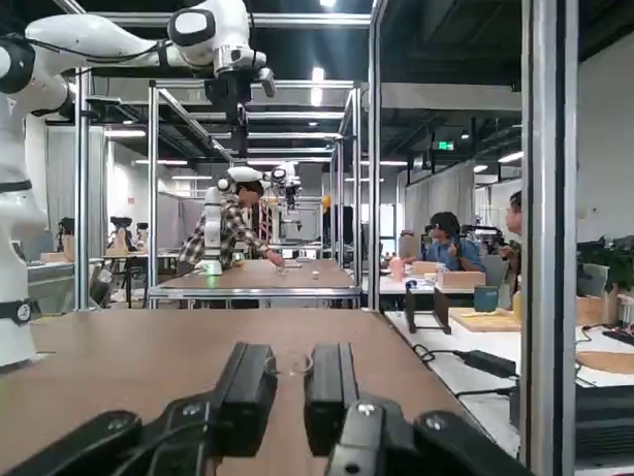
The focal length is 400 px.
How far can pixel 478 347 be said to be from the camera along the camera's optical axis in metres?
1.102

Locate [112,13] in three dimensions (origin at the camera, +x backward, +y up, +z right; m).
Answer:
(-1.612, 0.909, -0.830)

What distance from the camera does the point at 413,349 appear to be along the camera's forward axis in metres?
1.104

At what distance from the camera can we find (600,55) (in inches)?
164.73

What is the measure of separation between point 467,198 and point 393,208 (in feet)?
3.673

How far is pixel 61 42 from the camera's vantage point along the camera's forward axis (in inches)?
34.92

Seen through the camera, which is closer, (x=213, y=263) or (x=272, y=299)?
(x=272, y=299)

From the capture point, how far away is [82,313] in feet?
5.098

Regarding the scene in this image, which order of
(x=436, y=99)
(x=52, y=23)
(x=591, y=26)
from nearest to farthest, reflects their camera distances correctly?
(x=52, y=23) → (x=591, y=26) → (x=436, y=99)

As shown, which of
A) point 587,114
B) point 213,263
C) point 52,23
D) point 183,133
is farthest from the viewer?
point 183,133

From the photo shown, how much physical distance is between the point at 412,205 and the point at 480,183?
114.7 cm

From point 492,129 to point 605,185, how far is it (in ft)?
7.890

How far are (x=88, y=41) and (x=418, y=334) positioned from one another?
46.60 inches

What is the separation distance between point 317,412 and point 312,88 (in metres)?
2.674

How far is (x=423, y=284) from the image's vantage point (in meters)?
2.465

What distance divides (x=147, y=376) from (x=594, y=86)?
16.793ft

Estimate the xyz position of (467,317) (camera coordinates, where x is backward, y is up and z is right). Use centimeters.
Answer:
(-142.0, -28.5, 53.7)

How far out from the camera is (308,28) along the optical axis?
5.388 feet

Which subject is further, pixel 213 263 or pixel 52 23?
pixel 213 263

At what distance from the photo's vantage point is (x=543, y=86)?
417 mm

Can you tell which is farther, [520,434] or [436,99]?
[436,99]

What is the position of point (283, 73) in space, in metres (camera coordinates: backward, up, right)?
(-4.624, 1.901, -0.387)

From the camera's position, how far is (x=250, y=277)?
2.880 metres
